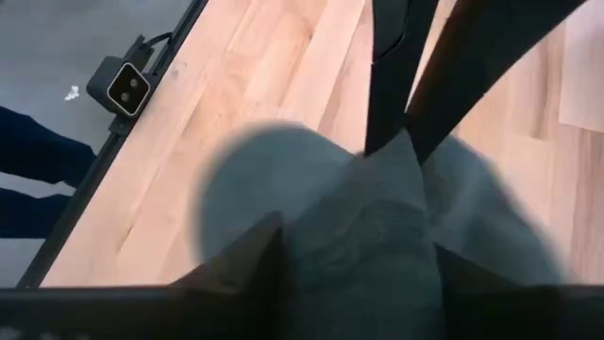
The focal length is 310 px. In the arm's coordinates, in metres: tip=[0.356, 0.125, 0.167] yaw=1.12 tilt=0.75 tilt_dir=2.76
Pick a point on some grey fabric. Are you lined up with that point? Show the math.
Grey fabric: at (368, 237)
Going straight down, the gripper lands at: (328, 224)
Gap right in the picture ≈ 0.009 m
Gap up in the picture ≈ -0.011 m
Picture right, in the arm's axes = (cos(yaw), sin(yaw)) = (cos(1.12), sin(1.12)) = (0.436, 0.900)
Picture up, in the arm's axes = (-sin(yaw), cos(yaw)) = (-0.900, 0.436)
Move = gap right · picture right + gap up · picture up = 0.009 · (0.436, 0.900) + (-0.011) · (-0.900, 0.436) = (0.014, 0.003) m
Goal = tip + move = (0.356, 0.125) + (0.014, 0.003) = (0.370, 0.128) m
Distance to move = √(0.014² + 0.003²) = 0.014 m
Lined up (within 0.02 m)? 0.014 < 0.02, so yes
